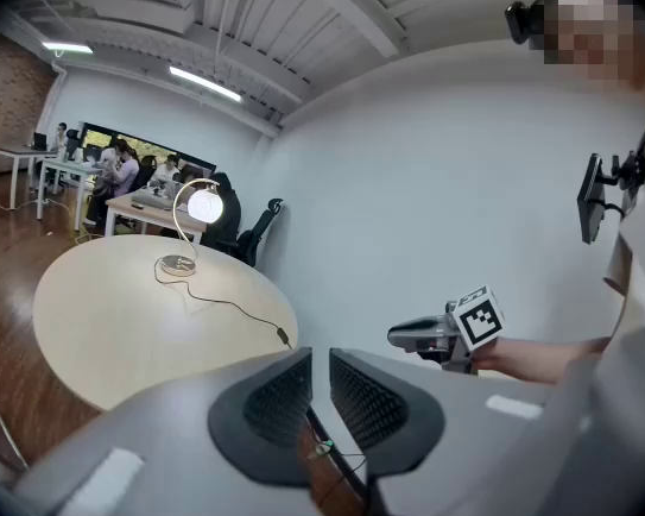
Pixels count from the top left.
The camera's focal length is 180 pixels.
**Question:** quick check: point (251, 259) or point (305, 218) closer to cam?
**Answer:** Point (305, 218).

**Question:** Could you estimate how far point (184, 345) is from the camera? Give it in centimeters.
**Answer:** 37 centimeters.

**Question:** Tell me how far into the scene point (212, 124) sits, measured from the camera. Give it in centimeters.
**Answer:** 287 centimeters.

**Question:** Does point (227, 202) lie beyond 70 centimeters of the camera? Reply YES or NO.
**Answer:** YES.

**Question:** Please report the distance between the lens and point (226, 123). Give it in centimeters.
**Answer:** 300 centimeters.

**Question:** Depth estimate for point (254, 187), please. Give it in centimeters.
**Answer:** 319 centimeters.

